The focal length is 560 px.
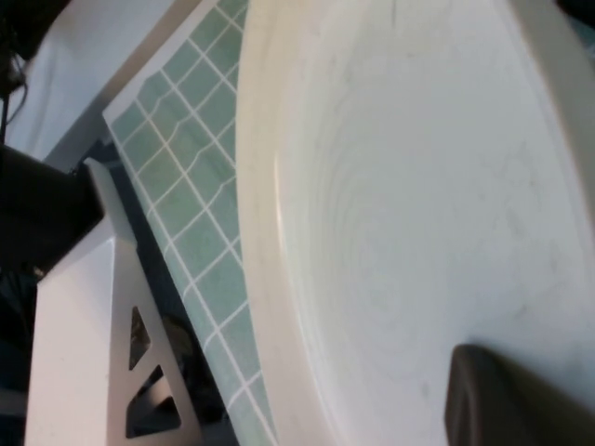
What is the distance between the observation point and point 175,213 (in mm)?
476

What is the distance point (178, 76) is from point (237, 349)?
274 mm

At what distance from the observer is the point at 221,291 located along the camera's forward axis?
0.419 metres

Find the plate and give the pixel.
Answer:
(418, 186)

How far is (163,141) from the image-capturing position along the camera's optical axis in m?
0.512

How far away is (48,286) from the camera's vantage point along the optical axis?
55.0 cm

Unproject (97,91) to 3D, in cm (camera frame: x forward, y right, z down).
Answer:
(58.6, -20.0, -14.3)

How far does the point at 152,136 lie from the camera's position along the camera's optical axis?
52.5cm

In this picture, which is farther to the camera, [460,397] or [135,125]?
[135,125]

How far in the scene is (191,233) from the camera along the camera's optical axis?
1.500 feet

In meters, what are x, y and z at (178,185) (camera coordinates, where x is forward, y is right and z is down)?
(0.482, -0.096, -0.038)

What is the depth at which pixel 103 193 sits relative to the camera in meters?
0.526

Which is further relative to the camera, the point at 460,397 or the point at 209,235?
the point at 209,235

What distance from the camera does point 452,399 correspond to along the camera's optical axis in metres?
0.112

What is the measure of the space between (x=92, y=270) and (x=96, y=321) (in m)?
0.047

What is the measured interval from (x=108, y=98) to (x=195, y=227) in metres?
0.224

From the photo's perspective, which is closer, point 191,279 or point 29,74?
point 191,279

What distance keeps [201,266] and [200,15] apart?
0.836 ft
